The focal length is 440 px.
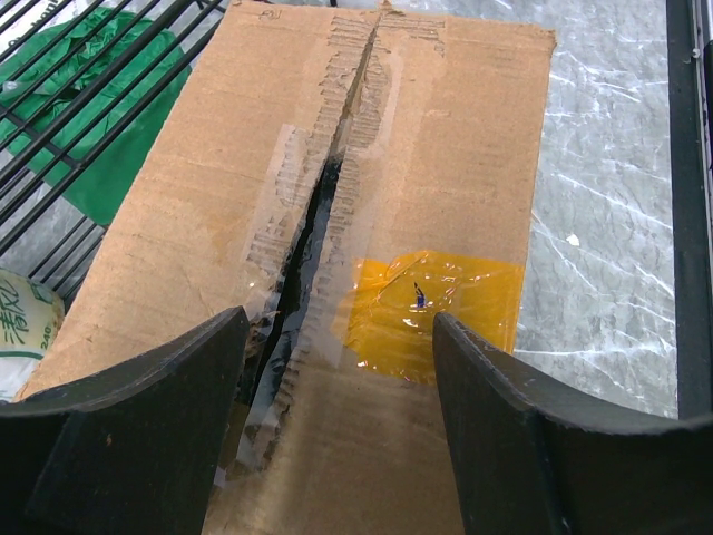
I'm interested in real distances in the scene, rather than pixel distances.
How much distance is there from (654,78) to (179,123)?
0.400 metres

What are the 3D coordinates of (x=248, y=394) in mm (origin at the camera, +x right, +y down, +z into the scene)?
(-35, 41, 146)

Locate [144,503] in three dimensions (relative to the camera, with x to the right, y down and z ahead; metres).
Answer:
(-0.040, 0.045, 0.083)

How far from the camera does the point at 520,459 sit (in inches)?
2.83

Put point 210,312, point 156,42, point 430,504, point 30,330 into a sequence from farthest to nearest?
1. point 30,330
2. point 156,42
3. point 210,312
4. point 430,504

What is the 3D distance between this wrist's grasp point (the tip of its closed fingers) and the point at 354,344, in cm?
1.0

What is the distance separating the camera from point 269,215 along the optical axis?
0.164m

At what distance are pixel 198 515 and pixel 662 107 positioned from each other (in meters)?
0.443

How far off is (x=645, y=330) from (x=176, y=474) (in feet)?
1.074

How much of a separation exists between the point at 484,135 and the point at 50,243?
0.378 metres

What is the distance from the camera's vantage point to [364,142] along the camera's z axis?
17.0 cm

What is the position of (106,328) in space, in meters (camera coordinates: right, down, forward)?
(-0.089, 0.021, 0.155)

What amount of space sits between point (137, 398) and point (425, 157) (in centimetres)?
12.8

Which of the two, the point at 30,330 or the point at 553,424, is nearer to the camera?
the point at 553,424

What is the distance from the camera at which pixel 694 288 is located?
31.7 centimetres

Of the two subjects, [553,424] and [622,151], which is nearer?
[553,424]

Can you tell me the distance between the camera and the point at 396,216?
0.159 meters

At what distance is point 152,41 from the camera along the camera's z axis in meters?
0.268

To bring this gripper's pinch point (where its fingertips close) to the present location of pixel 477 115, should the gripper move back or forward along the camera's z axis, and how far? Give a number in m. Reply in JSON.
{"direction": "forward", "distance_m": 0.021}

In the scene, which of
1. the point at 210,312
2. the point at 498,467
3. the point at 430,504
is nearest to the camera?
the point at 498,467

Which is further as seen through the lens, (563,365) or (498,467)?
(563,365)

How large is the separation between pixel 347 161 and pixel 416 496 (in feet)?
0.388

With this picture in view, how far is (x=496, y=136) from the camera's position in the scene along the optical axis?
0.166 meters

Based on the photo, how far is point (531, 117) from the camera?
0.168m

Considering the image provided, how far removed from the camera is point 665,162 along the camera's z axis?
0.350 meters

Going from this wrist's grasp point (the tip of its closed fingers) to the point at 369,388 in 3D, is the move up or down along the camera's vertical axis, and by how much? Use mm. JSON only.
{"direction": "down", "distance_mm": 21}

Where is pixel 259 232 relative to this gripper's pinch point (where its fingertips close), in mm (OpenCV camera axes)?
(-30, -32, 13)
